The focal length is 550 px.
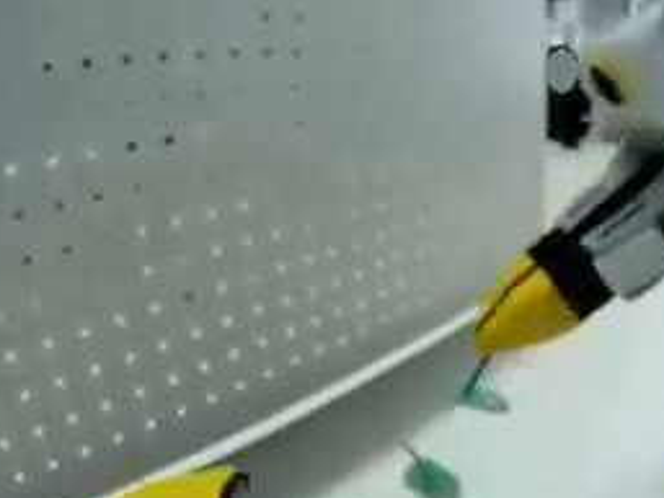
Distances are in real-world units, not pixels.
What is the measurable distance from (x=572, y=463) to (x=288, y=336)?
22.8cm

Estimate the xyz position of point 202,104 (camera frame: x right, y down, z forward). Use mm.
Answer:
(-86, -90, 341)

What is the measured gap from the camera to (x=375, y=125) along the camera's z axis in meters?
0.440

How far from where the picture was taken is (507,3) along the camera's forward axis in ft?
1.729

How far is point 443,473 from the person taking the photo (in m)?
0.337

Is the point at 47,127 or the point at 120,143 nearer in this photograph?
the point at 47,127

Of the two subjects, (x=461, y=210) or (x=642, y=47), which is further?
(x=461, y=210)

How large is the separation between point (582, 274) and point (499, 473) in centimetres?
19.2

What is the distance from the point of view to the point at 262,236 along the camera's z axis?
1.278 ft

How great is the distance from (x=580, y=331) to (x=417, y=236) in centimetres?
20.2

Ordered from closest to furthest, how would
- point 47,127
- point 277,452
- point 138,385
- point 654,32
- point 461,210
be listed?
1. point 654,32
2. point 47,127
3. point 138,385
4. point 277,452
5. point 461,210

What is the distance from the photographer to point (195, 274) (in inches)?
14.19

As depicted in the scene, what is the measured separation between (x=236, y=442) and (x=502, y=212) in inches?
14.76

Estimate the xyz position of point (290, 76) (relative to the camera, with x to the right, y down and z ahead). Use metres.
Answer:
(-0.033, -0.121, 0.378)

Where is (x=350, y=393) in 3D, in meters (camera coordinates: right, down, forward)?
(0.012, 0.125, 0.466)

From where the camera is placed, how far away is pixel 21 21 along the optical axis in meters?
0.252

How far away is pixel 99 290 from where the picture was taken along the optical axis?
0.317 meters

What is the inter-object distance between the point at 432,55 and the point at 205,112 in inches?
9.08

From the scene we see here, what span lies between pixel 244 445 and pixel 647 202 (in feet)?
1.088

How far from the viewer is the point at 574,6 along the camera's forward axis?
414.1 cm

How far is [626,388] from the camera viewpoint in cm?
40.6

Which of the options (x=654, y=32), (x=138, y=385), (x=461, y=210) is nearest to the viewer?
(x=654, y=32)

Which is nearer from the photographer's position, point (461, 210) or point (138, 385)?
point (138, 385)
